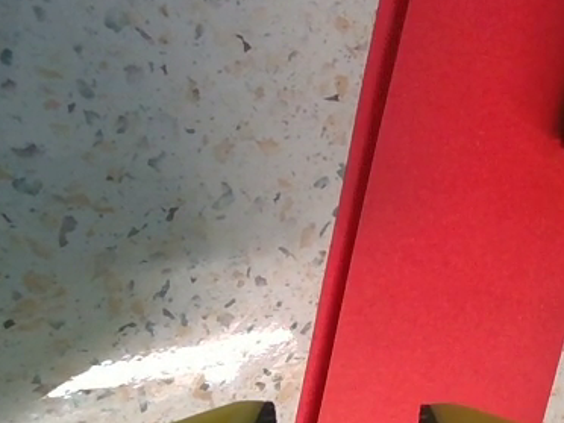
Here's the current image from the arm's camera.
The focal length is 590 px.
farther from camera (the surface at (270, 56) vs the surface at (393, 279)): surface at (393, 279)
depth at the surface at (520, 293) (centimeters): 16.5
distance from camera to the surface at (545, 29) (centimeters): 14.1
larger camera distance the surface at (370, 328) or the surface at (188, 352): surface at (370, 328)
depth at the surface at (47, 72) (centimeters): 9.1
